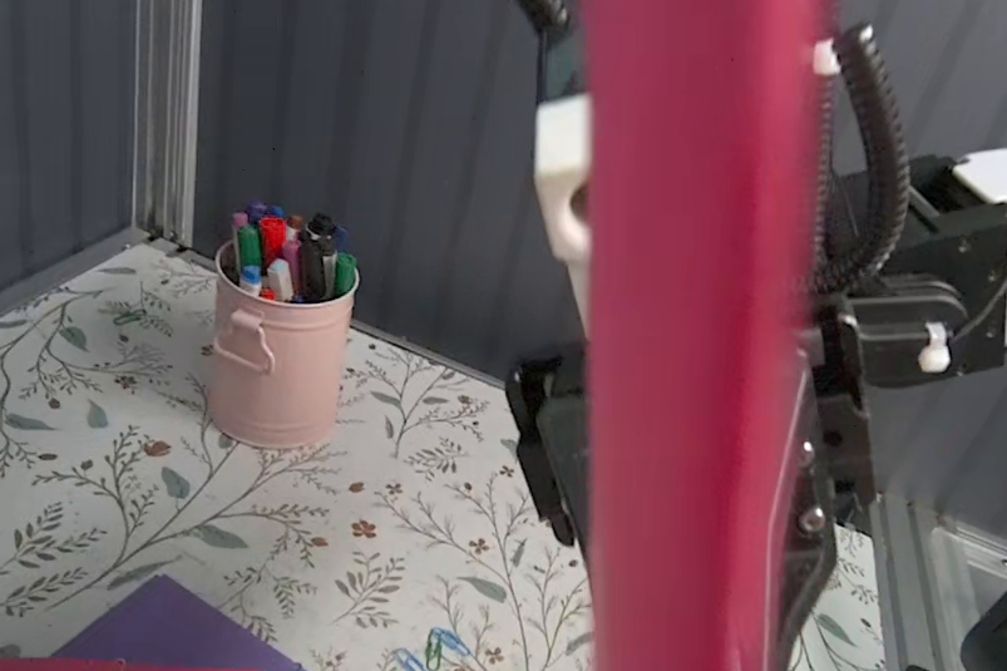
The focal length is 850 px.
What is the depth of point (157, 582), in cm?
49.4
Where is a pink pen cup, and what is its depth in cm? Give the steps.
Position in the image: (274, 343)
Opposite edges: (213, 339), (343, 360)
Apparent size = √((343 - 213)² + (360 - 339)²) = 132 px
Real size ≈ 8.5 cm
Depth = focal length · real size / apparent size = 850 · 8.5 / 132 = 54.7 cm
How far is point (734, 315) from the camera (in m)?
0.05
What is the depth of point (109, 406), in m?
0.59
